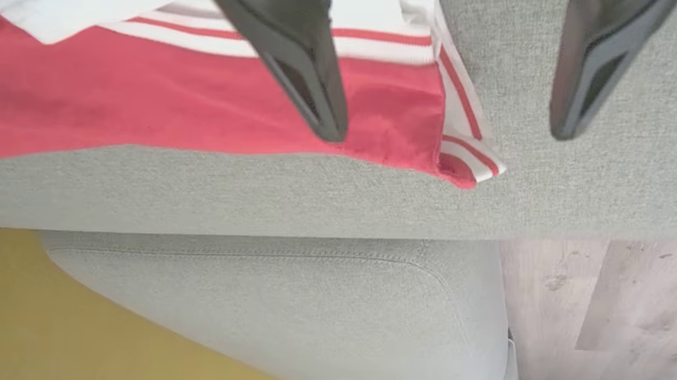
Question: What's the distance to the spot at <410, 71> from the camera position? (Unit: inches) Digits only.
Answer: 7.0

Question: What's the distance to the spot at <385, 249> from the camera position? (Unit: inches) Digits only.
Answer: 22.1

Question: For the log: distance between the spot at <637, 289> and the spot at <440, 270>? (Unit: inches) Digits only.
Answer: 43.5

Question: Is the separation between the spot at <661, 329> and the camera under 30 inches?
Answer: No

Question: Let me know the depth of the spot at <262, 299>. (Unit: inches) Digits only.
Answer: 26.5

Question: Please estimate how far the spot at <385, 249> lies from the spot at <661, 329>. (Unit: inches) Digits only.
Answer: 62.9

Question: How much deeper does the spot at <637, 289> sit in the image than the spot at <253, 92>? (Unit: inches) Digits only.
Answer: 45.5

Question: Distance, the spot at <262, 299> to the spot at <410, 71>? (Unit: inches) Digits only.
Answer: 21.1

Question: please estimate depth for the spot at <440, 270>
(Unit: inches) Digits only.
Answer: 23.1

